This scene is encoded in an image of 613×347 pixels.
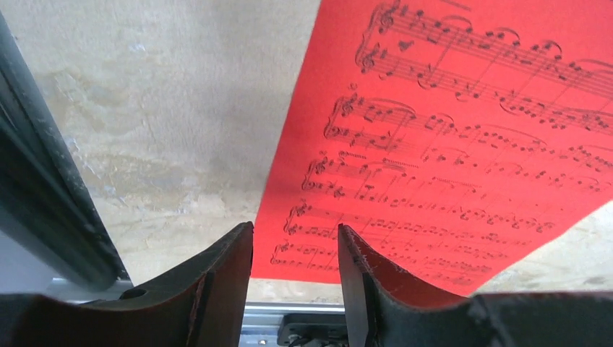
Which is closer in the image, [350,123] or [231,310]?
[231,310]

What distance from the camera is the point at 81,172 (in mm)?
154

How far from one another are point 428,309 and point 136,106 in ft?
0.436

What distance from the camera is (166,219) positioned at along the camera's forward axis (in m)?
0.186

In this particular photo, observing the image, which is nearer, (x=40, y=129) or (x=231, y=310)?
(x=231, y=310)

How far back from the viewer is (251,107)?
0.432 feet

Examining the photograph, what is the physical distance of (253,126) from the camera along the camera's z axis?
13.9cm

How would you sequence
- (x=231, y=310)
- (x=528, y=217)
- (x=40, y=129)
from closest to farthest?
(x=231, y=310), (x=40, y=129), (x=528, y=217)

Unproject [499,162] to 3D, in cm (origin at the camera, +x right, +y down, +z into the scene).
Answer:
(9.9, -0.7, 16.3)

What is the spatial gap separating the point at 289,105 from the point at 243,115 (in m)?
0.020

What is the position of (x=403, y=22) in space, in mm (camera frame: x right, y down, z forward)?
(32, -54, 109)

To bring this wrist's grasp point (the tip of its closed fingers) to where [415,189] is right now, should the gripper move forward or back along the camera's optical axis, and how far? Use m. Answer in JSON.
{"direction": "forward", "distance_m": 0.028}

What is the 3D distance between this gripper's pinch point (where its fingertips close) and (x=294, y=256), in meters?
0.083

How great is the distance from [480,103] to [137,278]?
26.1 cm

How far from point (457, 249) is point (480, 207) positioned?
0.051 meters

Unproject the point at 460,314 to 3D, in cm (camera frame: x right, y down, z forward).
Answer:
(1.8, 1.6, 3.6)

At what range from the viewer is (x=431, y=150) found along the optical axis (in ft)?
0.506

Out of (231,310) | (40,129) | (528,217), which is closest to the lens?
(231,310)

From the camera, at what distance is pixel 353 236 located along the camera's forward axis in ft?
0.389

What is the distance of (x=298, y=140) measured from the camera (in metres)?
0.146

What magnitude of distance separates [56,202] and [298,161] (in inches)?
5.30

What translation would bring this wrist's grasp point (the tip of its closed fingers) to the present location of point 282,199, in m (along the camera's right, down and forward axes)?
(-0.009, -0.011, 0.029)

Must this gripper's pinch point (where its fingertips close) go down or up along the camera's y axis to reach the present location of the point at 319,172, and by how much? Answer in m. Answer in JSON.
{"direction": "up", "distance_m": 0.026}

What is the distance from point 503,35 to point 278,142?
9.9 cm

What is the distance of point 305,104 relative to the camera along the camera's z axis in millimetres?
132

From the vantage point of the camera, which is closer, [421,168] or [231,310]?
[231,310]

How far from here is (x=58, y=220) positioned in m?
0.175
